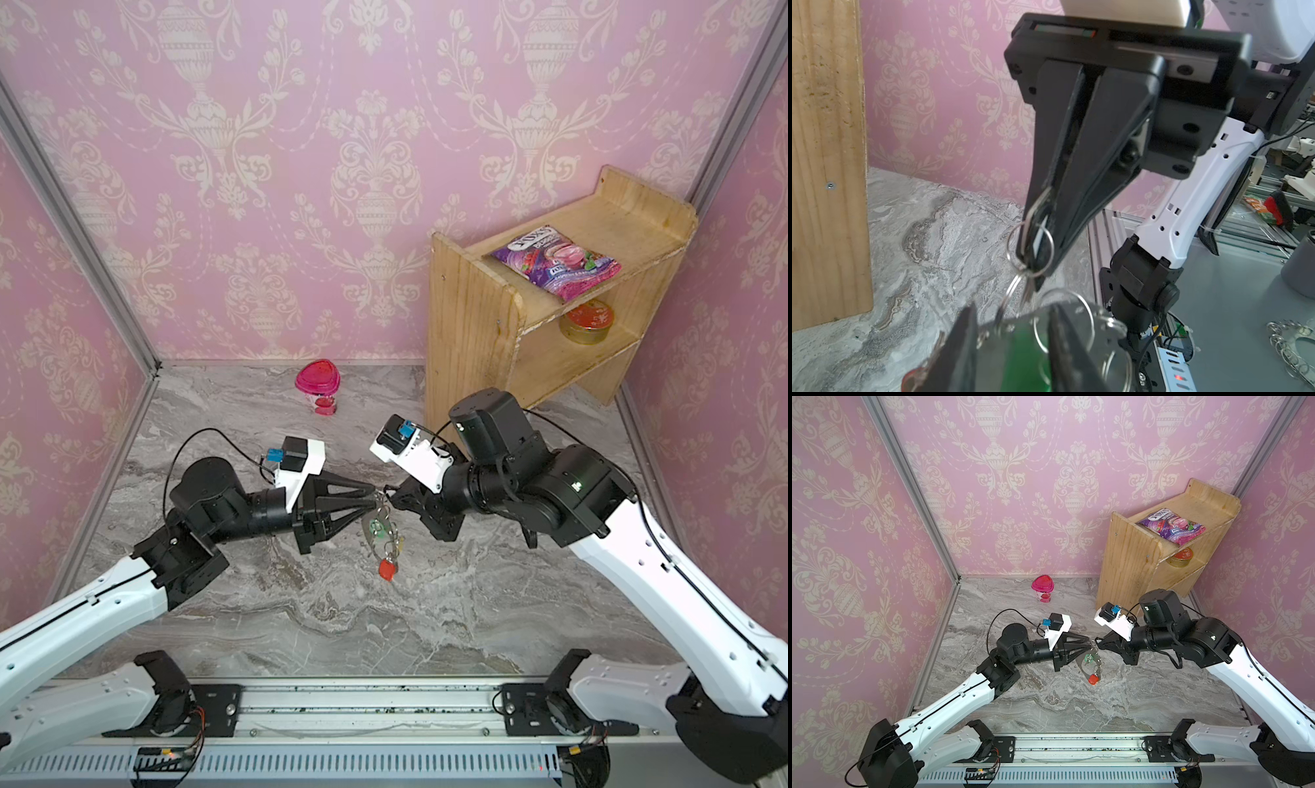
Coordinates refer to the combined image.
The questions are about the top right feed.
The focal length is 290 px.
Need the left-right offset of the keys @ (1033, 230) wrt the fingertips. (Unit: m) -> Right 0.009 m.
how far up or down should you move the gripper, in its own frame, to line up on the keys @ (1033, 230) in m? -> Up 0.016 m.
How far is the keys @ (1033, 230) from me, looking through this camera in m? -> Approx. 0.108 m.
